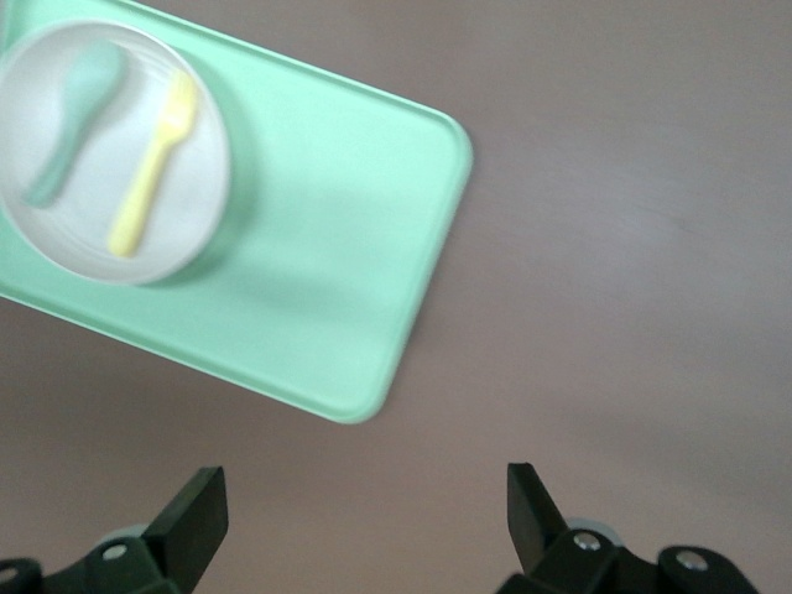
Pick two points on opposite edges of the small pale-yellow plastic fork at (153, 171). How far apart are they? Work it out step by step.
Actual size ≈ 15.5 cm
Endpoints: (120, 256), (191, 78)
Size in the image = √((191 − 120)² + (256 − 78)²) = 192 px
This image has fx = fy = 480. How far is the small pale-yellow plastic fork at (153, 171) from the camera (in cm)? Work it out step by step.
Depth = focal length × actual size ÷ size in the image = 480 × 15.5 ÷ 192 = 38.8 cm
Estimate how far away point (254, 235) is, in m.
0.394
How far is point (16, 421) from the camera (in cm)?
45.4
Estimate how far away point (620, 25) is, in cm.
34.3
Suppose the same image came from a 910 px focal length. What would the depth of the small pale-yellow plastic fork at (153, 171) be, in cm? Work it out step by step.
Depth = focal length × actual size ÷ size in the image = 910 × 15.5 ÷ 192 = 73.5 cm
